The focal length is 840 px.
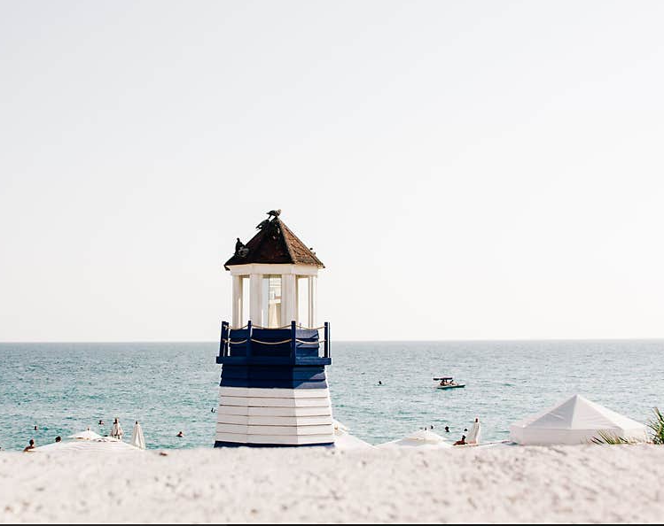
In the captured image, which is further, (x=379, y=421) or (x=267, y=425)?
(x=379, y=421)

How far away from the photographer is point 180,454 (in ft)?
33.4

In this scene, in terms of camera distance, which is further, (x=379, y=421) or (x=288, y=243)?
(x=379, y=421)

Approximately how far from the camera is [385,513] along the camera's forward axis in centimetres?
793

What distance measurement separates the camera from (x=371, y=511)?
796 cm

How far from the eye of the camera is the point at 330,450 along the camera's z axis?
10306 millimetres

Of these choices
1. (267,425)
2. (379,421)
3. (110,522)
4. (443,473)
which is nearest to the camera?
(110,522)

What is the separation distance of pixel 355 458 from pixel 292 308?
10.1 metres

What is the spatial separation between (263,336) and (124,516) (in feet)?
39.0

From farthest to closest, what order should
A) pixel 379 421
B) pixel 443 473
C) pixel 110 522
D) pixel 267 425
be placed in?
1. pixel 379 421
2. pixel 267 425
3. pixel 443 473
4. pixel 110 522

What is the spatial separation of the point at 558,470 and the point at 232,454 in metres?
3.80

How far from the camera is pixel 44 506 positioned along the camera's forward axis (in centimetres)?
814

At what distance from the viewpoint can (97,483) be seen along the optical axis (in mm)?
8822

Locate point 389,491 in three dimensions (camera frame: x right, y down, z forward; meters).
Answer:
(0.59, 2.34, 8.58)

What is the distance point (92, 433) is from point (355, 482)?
26037 mm

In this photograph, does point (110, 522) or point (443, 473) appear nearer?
point (110, 522)

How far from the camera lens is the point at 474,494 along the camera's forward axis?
335 inches

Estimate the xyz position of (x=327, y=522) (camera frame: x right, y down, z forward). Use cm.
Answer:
(-4, 239, 770)

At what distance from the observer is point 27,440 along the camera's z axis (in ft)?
174

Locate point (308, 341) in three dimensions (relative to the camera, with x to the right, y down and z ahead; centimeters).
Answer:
(-54, 185, 1972)

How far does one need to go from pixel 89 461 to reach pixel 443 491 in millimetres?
4151

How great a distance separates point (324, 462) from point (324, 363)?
9735 mm

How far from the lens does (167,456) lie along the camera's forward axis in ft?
32.8
